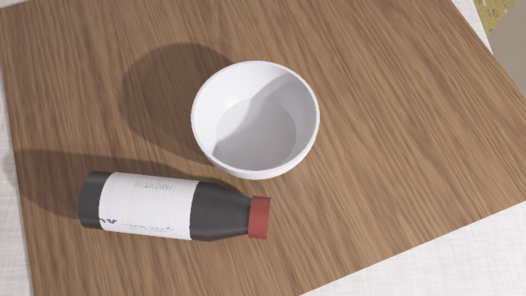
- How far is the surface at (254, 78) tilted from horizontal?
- 70 deg
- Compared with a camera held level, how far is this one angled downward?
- 66 deg
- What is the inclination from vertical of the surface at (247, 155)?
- 90 deg
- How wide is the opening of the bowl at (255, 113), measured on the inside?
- 9 cm
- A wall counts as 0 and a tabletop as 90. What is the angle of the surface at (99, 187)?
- 80 deg
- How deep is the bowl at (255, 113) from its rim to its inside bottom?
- 3 cm
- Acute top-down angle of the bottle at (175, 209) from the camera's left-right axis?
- 6 deg
